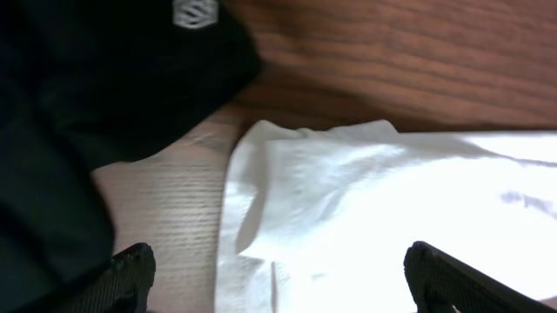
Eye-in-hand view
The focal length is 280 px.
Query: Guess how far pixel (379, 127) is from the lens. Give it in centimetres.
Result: About 17.6 centimetres from the camera.
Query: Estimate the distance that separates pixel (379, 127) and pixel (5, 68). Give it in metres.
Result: 0.182 metres or so.
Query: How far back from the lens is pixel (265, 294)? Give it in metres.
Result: That's 0.195 metres.
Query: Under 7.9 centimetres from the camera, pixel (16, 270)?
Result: nope
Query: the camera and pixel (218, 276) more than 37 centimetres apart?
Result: nope
